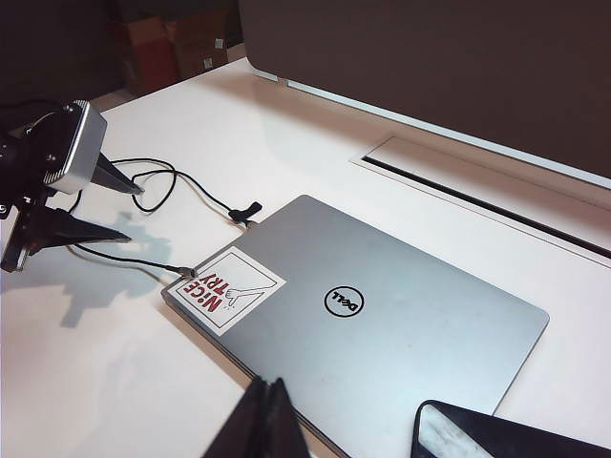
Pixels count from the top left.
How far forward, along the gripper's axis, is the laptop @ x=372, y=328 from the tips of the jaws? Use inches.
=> 9.5
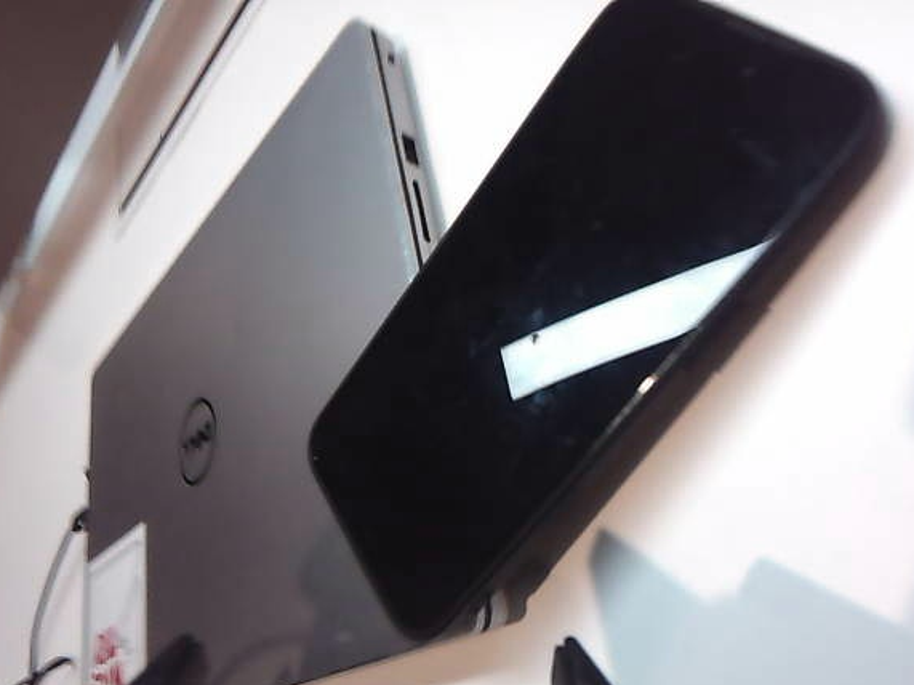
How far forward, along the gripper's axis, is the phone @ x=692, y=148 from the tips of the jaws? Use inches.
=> 4.0
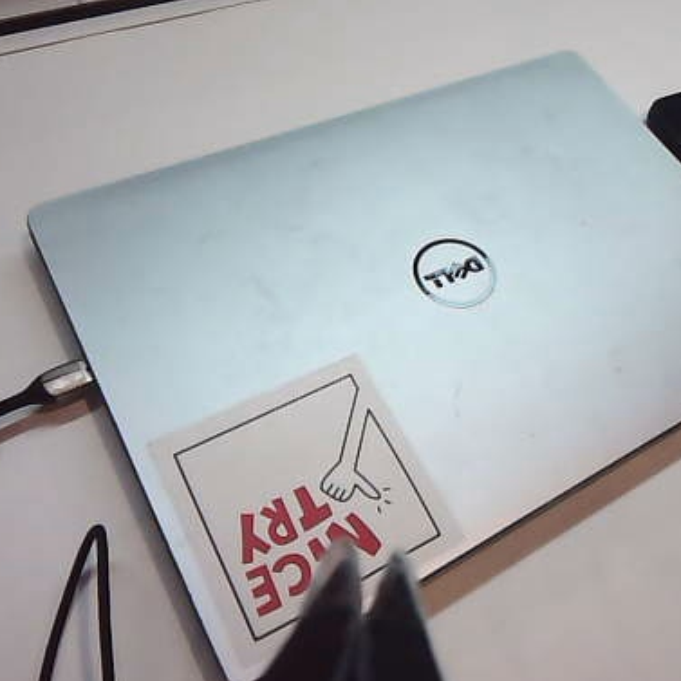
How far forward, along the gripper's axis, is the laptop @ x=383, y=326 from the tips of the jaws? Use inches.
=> 9.5
